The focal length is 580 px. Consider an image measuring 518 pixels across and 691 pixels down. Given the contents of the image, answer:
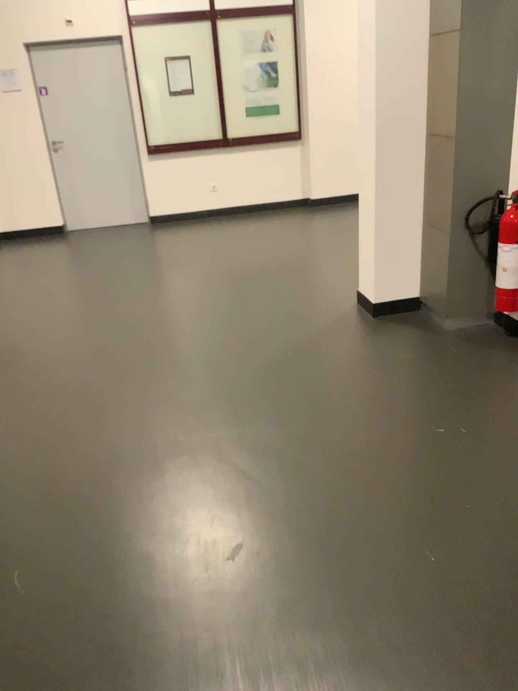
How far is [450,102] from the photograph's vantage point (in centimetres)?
303

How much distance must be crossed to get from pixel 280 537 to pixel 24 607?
0.83 m

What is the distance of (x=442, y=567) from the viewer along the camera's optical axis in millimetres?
1795

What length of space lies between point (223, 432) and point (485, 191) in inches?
75.7

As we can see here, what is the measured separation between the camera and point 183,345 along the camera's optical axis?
3490 millimetres

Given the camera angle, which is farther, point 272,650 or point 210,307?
point 210,307

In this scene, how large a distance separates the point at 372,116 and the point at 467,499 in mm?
2280

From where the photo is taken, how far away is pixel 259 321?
374 centimetres

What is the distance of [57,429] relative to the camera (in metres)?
2.75

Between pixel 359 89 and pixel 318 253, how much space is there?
1727mm

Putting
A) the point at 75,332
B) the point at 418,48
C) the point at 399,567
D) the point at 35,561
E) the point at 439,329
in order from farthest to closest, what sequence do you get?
1. the point at 75,332
2. the point at 439,329
3. the point at 418,48
4. the point at 35,561
5. the point at 399,567

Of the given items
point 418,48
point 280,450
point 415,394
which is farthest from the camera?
point 418,48

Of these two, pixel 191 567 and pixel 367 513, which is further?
pixel 367 513

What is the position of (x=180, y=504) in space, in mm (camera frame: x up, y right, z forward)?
(-626, -289, 2166)

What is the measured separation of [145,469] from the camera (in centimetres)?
239

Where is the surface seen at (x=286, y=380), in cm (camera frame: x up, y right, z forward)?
(-22, 15, 299)

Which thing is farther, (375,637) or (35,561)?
(35,561)

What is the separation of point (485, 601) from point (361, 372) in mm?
1474

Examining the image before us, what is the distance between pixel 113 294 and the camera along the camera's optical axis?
4473 millimetres

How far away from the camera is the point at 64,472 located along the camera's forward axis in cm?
242

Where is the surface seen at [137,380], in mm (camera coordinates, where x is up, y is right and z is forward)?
(-232, -653, 3137)

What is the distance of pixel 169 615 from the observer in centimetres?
171

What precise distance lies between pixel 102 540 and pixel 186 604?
44 cm
